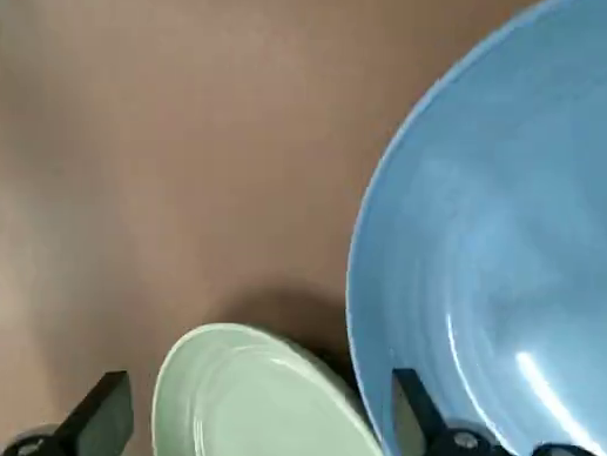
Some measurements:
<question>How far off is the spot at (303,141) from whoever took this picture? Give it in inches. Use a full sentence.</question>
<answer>The spot at (303,141) appears at a camera distance of 8.8 in.</answer>
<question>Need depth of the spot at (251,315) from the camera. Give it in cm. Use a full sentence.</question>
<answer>The range from the camera to the spot at (251,315) is 25.7 cm.</answer>
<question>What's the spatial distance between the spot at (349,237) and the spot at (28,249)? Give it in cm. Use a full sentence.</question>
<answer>A straight line from the spot at (349,237) to the spot at (28,249) would be 44.3 cm long.</answer>
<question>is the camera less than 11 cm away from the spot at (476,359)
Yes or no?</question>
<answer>No</answer>
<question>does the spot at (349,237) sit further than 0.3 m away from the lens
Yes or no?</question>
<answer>No</answer>
